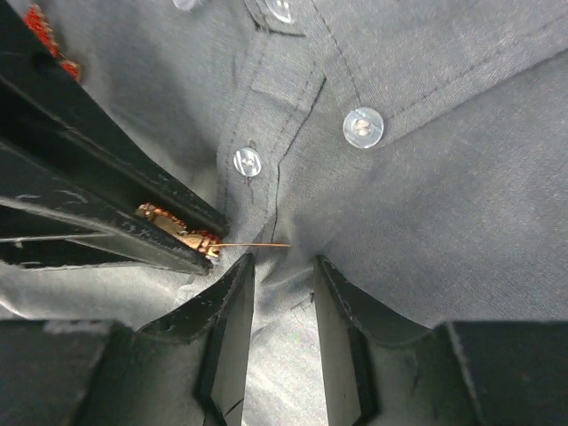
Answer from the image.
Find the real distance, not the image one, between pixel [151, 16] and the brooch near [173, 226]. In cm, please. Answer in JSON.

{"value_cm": 8.1}

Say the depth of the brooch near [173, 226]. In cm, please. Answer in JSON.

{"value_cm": 13.3}

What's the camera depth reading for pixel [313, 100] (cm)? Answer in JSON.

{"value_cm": 11.6}

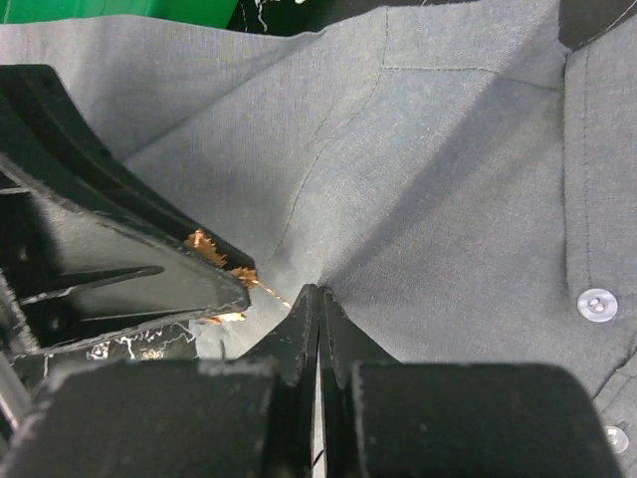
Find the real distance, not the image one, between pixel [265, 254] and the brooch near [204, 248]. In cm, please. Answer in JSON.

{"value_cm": 5.2}

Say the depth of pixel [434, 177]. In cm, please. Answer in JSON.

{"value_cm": 16.0}

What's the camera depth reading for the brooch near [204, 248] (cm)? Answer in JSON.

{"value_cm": 16.0}

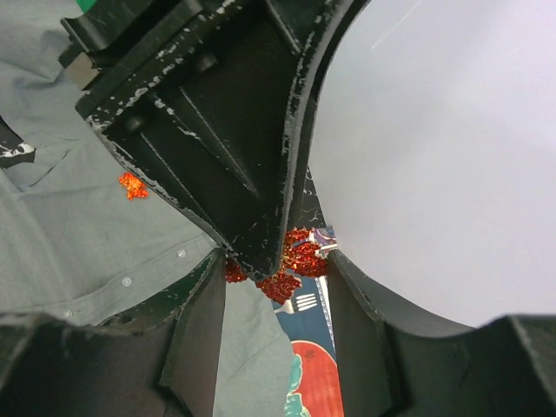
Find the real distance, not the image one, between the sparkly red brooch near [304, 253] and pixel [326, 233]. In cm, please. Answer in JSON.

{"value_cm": 59.7}

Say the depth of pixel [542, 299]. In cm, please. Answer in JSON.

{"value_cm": 47.8}

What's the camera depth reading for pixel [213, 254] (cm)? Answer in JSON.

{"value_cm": 13.7}

